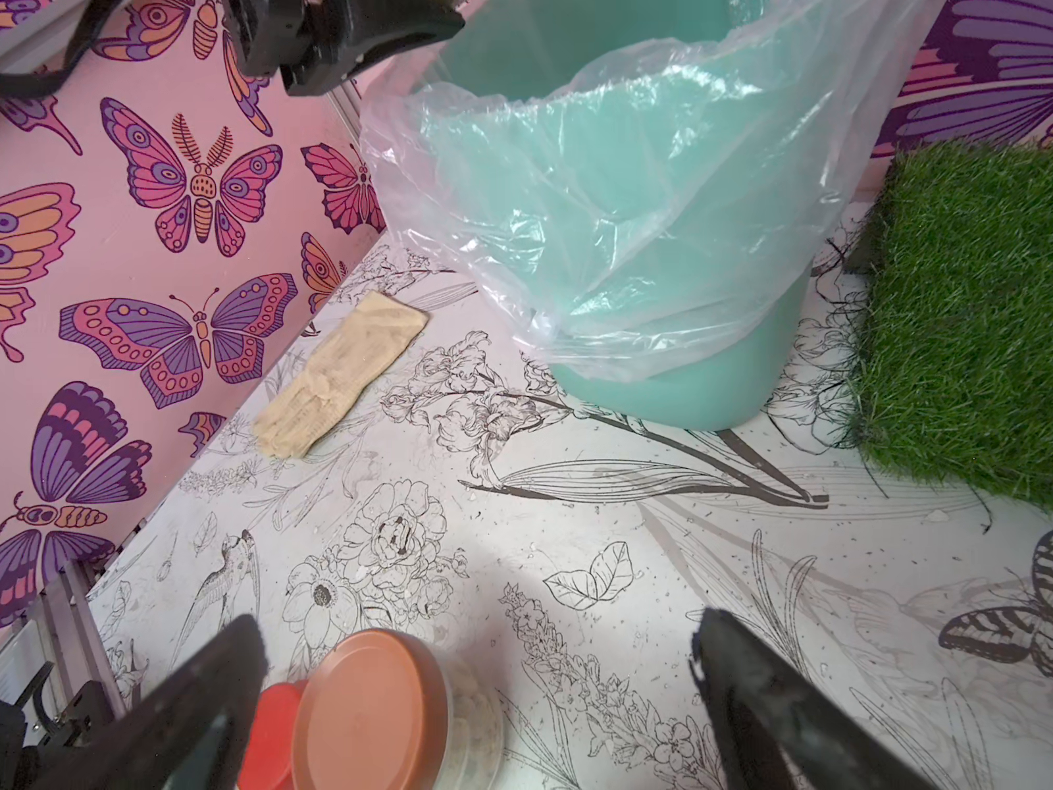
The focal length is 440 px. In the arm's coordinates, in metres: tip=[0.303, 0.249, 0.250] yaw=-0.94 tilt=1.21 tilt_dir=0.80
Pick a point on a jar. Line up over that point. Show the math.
Jar: at (399, 717)
Spot straight below the gripper: (645, 745)
Offset right in the image ≈ -0.101 m
Offset up in the image ≈ 0.004 m
Image right, in the arm's axes = (cos(yaw), sin(yaw)) = (cos(-0.94), sin(-0.94)) = (0.590, -0.808)
Image up, in the arm's axes = (-sin(yaw), cos(yaw)) = (0.808, 0.590)
Move = offset right × image right + offset up × image up = -0.101 × (0.590, -0.808) + 0.004 × (0.808, 0.590) = (-0.056, 0.084) m
Goal = tip + move = (0.303, 0.249) + (-0.056, 0.084) = (0.247, 0.333) m
Distance to move = √((-0.056)² + 0.084²) = 0.101 m
Lined up to begin with (within 0.02 m)? 0.101 ≥ 0.02, so no
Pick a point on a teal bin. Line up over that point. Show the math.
Teal bin: at (618, 152)
Spot straight below the gripper: (645, 745)
Offset right in the image ≈ 0.061 m (measured parallel to the ground, though from here the point appears left of the landing spot)
Offset up in the image ≈ 0.151 m
Image right, in the arm's axes = (cos(yaw), sin(yaw)) = (cos(-0.94), sin(-0.94)) = (0.590, -0.808)
Image up, in the arm's axes = (-sin(yaw), cos(yaw)) = (0.808, 0.590)
Move = offset right × image right + offset up × image up = 0.061 × (0.590, -0.808) + 0.151 × (0.808, 0.590) = (0.158, 0.040) m
Goal = tip + move = (0.303, 0.249) + (0.158, 0.040) = (0.461, 0.289) m
Distance to move = √(0.158² + 0.040²) = 0.163 m
Lined up to begin with (within 0.02 m)? 0.163 ≥ 0.02, so no
